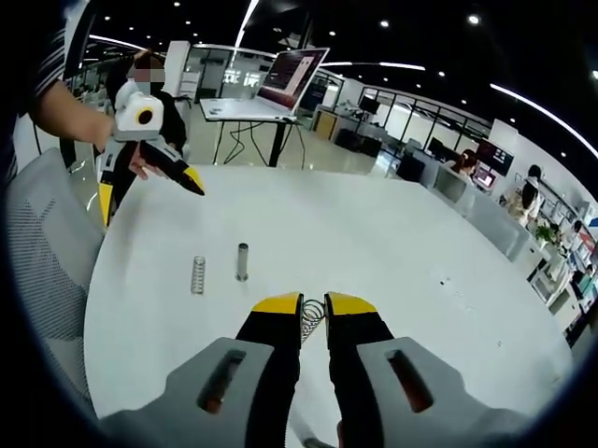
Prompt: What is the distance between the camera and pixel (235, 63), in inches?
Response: 150.0 in

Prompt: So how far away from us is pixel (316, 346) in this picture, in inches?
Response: 7.6 in

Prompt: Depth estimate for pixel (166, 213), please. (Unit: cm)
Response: 30.1 cm

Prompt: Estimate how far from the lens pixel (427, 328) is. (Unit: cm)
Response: 24.3 cm

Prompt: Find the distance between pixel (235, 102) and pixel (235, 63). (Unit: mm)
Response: 4978 mm

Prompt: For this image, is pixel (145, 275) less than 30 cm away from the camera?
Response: yep

